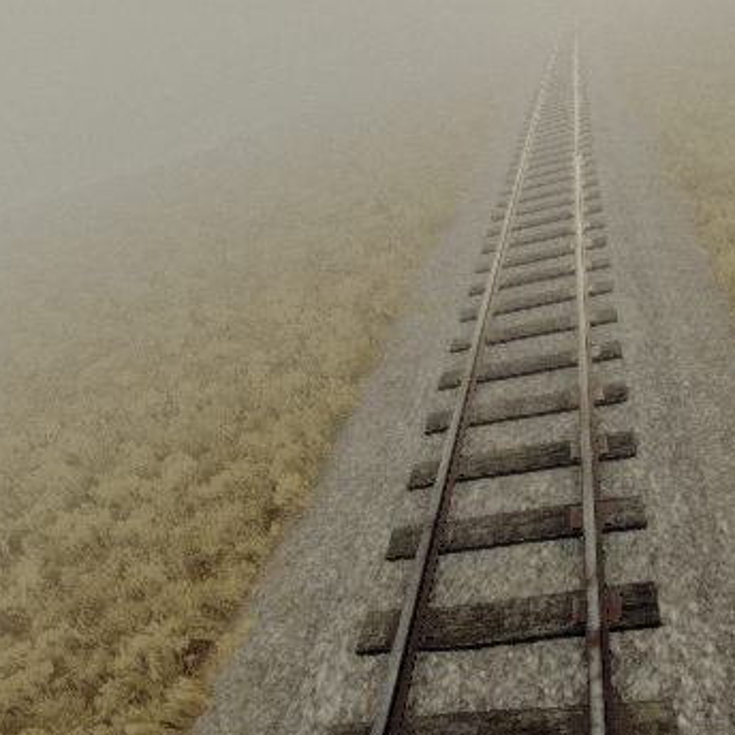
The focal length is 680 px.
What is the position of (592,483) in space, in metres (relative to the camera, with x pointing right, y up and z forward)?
(2.12, -1.09, 6.11)

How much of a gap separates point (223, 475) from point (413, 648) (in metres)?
4.63

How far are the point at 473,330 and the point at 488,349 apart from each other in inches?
33.6

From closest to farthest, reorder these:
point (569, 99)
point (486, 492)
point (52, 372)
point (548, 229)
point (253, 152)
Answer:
point (486, 492)
point (548, 229)
point (52, 372)
point (569, 99)
point (253, 152)

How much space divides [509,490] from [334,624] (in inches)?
84.7

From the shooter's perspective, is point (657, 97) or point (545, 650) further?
point (657, 97)

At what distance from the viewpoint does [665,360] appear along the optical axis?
8.20m

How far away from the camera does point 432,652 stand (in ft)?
17.7

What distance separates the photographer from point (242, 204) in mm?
30660

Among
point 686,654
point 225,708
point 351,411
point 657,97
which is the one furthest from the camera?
point 657,97

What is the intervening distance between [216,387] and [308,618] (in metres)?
6.93

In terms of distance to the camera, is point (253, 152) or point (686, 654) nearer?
point (686, 654)

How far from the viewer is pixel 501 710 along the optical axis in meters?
4.62

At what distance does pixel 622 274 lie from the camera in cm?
1068

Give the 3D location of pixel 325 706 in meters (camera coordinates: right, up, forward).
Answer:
(-0.31, -2.65, 5.34)

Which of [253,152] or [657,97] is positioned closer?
[657,97]

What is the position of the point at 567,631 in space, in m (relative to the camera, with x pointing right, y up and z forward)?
(1.54, -2.04, 4.98)

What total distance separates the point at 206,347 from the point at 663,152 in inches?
506

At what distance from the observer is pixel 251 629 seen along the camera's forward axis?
6.74m

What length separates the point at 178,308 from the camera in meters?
18.0

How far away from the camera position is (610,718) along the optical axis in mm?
4207

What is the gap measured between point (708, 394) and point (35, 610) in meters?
8.53
